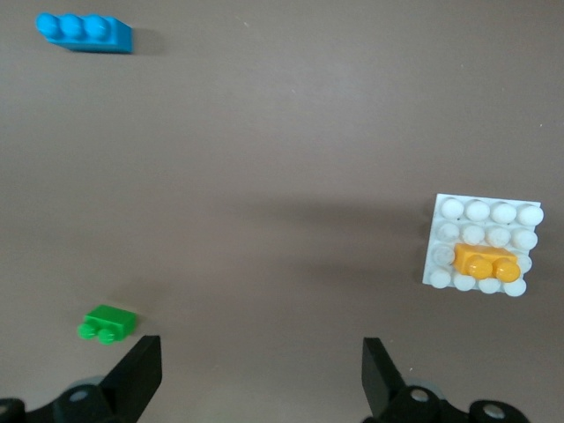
Wider than 10 cm? I mean the green two-stud brick at (107, 324).
no
Compare the green two-stud brick at (107, 324) with the blue three-stud brick at (86, 32): which one is closer to the camera?
The blue three-stud brick, it seems.
What depth does the camera see the block at, in cm?
About 40.7 cm from the camera.
How long would a straight line from the block at (485, 264) to the blue three-stud brick at (86, 32) be, in cm?
approx 56.4 cm
